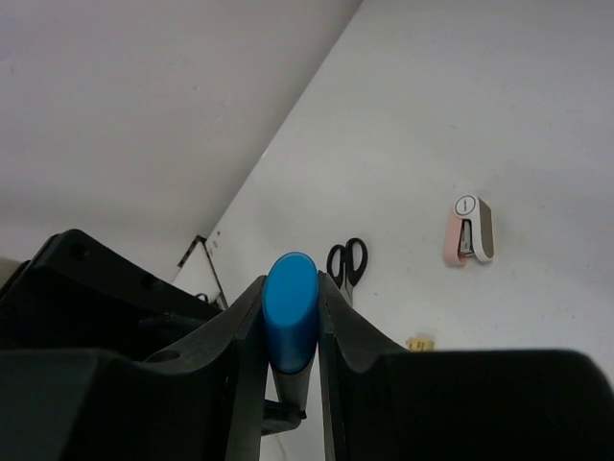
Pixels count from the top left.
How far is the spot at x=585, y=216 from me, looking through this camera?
0.306 m.

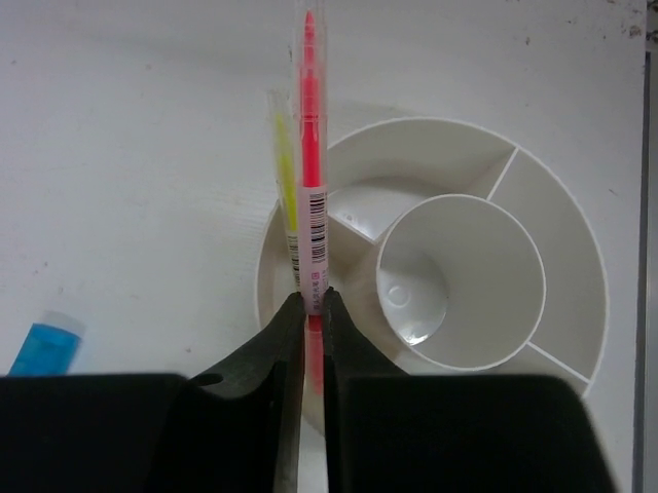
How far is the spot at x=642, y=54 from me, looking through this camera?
0.310 m.

